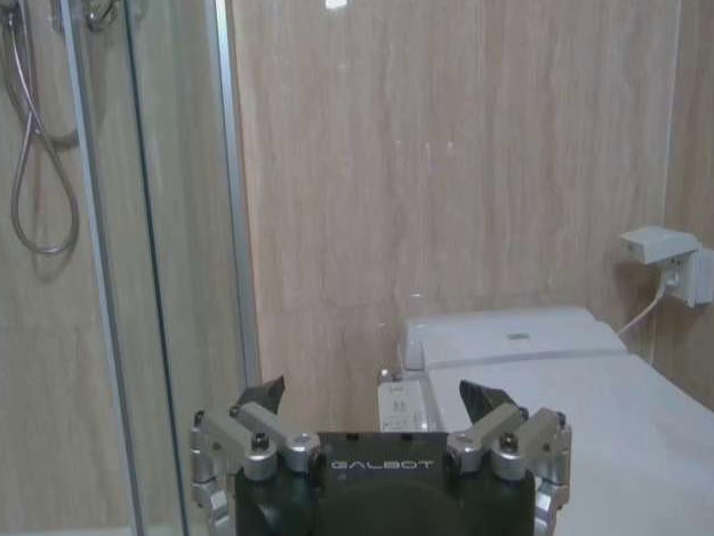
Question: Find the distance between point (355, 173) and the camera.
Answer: Close to 36.2 inches.

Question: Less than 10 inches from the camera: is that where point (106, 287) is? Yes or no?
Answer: No.

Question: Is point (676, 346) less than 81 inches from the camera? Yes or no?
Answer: Yes.

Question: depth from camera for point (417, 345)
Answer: Roughly 30.6 inches from the viewpoint.

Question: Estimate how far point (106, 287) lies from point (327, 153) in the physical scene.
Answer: Close to 20.4 inches.

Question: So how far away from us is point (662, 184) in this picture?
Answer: Looks like 36.2 inches.

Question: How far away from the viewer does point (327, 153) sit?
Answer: 36.0 inches from the camera.

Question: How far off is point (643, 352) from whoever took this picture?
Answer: The camera is 38.0 inches from point (643, 352).

